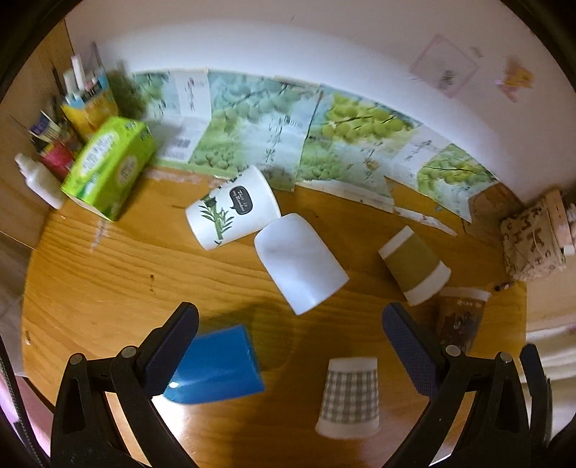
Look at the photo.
Query: Quick one: how much further out is the point at (125, 116) than the point at (239, 414)?
Result: 0.093 metres
Query: How much is the distance from the point at (239, 414) to the point at (125, 116)?
Result: 0.508 metres
Query: Can you measure the point at (126, 181) to the point at (258, 408)?
Result: 0.319 metres
Query: Give me the range from the camera to the point at (258, 408).
Result: 0.194 metres
